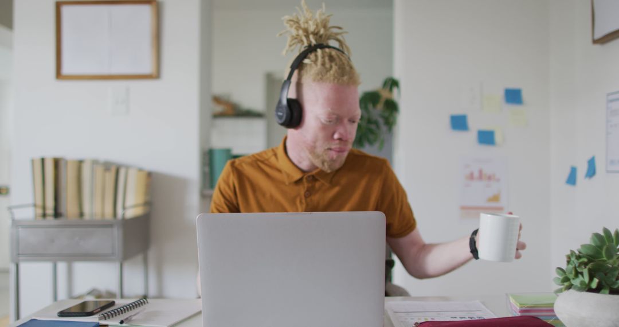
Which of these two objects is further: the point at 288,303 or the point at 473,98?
the point at 473,98

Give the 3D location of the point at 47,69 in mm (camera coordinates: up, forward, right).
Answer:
(501, 2377, -1402)

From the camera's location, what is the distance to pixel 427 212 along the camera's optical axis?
7.92 ft

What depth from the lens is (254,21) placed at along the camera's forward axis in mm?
5129

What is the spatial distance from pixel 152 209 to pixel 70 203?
15.5 inches

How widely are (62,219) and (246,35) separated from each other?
141 inches

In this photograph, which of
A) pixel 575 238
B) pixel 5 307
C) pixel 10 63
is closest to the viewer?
pixel 575 238

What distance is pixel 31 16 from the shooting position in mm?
2359

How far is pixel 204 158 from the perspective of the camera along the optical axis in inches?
98.6

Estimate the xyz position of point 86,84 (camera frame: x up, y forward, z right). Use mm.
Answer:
(422, 2383, -1193)

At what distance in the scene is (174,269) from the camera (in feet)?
7.93

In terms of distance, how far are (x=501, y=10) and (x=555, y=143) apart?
767mm

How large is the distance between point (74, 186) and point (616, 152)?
244cm

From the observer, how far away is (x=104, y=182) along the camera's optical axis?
224 centimetres

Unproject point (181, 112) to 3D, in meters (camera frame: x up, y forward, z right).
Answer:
(0.27, 2.39, -0.69)

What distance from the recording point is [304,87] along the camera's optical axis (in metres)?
1.30

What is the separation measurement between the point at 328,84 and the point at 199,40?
1.39 m

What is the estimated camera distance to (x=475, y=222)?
2398 mm

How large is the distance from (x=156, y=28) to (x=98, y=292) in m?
1.42

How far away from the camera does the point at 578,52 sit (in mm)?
2098

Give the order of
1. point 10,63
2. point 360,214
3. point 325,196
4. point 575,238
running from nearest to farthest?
1. point 360,214
2. point 325,196
3. point 575,238
4. point 10,63

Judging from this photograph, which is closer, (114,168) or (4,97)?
(114,168)

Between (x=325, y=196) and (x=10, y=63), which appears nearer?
(x=325, y=196)
